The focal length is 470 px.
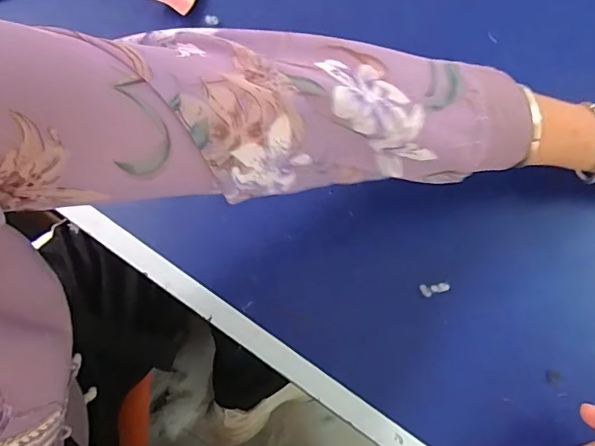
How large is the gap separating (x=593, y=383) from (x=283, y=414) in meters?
0.61

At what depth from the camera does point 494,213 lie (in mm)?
399

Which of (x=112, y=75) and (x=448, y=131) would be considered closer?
(x=112, y=75)

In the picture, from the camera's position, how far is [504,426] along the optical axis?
1.172ft

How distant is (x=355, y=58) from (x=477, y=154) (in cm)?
11.2

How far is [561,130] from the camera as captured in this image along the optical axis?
34.5 cm

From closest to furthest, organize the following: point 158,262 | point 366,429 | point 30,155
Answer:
point 30,155
point 366,429
point 158,262

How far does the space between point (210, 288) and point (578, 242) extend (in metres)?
0.31

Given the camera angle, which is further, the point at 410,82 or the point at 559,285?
the point at 559,285

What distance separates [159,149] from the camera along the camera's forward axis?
230 mm

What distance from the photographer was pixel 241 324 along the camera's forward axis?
38.6cm

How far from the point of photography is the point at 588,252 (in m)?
0.39

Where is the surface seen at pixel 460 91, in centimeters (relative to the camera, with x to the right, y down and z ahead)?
(10.9, -8.8, 30.4)

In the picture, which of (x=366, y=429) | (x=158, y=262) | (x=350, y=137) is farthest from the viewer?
(x=158, y=262)

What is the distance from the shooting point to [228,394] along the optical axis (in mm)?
754

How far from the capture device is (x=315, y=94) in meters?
0.27

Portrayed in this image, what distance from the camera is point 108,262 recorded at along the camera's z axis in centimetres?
52.7

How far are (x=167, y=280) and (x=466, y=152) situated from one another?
25.2cm

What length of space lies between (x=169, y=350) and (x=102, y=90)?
0.42 meters

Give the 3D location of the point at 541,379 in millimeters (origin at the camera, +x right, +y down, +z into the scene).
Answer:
(191, 122, 368)

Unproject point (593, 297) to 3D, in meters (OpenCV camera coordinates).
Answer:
(0.246, 0.062, 0.384)

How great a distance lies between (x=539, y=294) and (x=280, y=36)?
294mm

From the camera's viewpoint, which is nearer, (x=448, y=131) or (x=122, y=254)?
(x=448, y=131)
